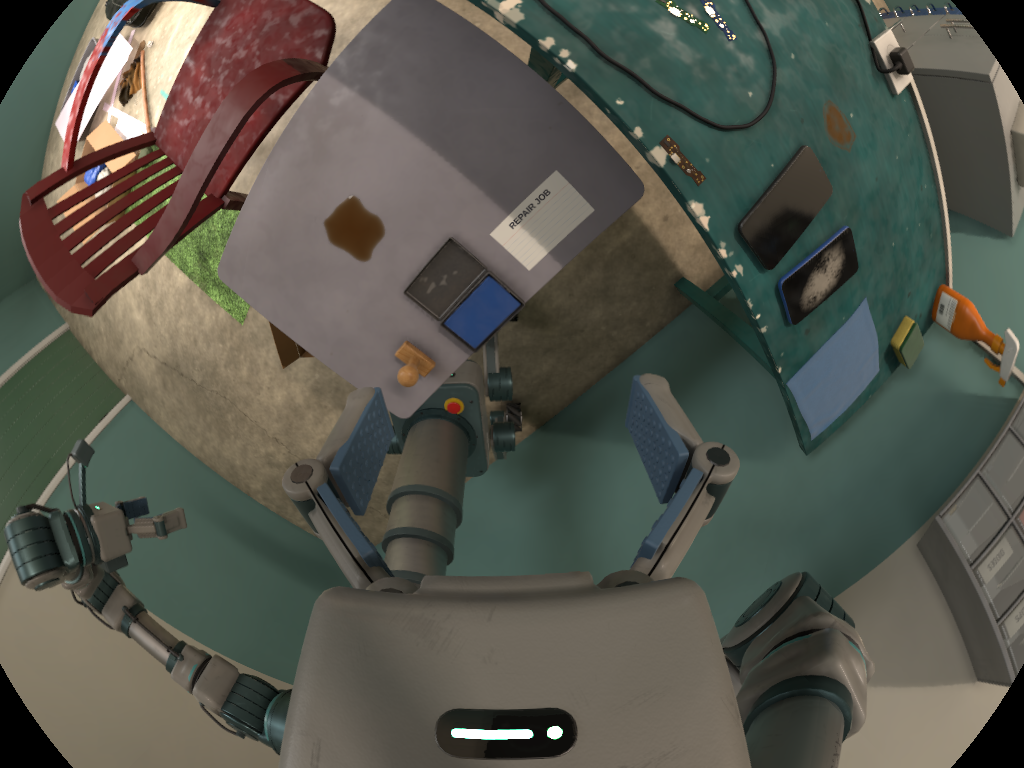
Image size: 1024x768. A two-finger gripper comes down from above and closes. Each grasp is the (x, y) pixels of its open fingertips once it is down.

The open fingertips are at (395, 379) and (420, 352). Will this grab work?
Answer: Yes

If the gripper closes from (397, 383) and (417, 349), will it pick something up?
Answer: Yes

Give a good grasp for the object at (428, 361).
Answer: [[393, 358], [427, 380]]

